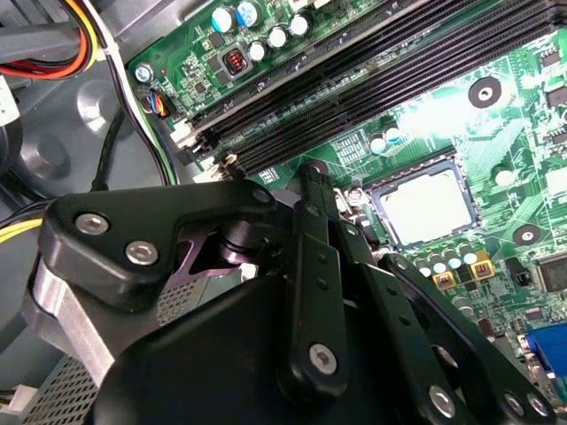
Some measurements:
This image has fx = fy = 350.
The distance between the camera and the point at (318, 23) comes out to 13 cm.
The estimated depth of the point at (315, 220) from the camera is 12 cm.
The point at (339, 156) and the point at (192, 38) are 8 cm apart.
The straight-line distance between the point at (318, 23) and the point at (275, 273) is 10 cm.
Judging by eye, the point at (339, 156) is 16 cm from the camera.
From the point at (315, 220) to the point at (339, 400) it is 6 cm.
The z-distance from the camera to the point at (510, 197) is 16 cm.
